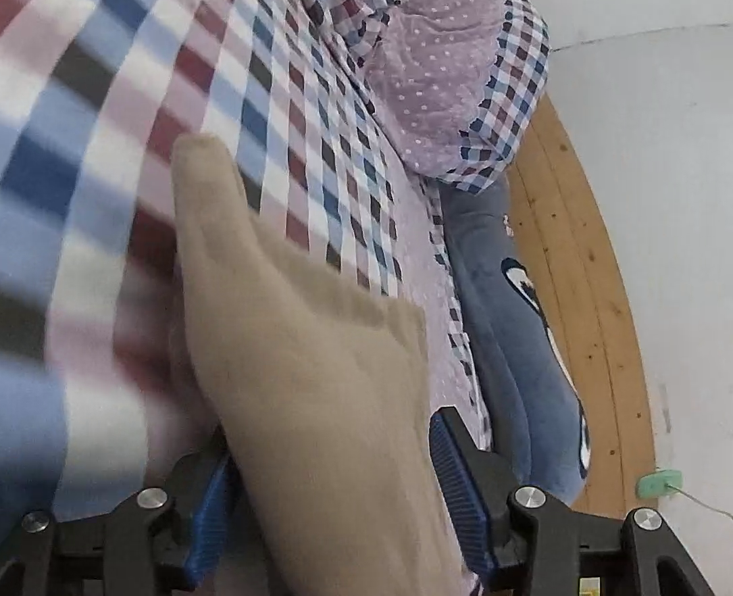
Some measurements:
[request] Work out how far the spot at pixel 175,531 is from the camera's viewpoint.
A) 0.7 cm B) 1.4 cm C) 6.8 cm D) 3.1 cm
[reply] C) 6.8 cm
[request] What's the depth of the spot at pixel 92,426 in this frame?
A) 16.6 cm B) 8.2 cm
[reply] B) 8.2 cm
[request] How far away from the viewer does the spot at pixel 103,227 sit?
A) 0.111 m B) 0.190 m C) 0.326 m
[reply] A) 0.111 m
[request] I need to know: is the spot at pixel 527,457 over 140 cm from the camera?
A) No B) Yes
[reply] A) No
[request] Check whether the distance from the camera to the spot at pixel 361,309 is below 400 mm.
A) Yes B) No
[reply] A) Yes
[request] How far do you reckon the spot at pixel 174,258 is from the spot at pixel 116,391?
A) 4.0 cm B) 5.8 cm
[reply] B) 5.8 cm
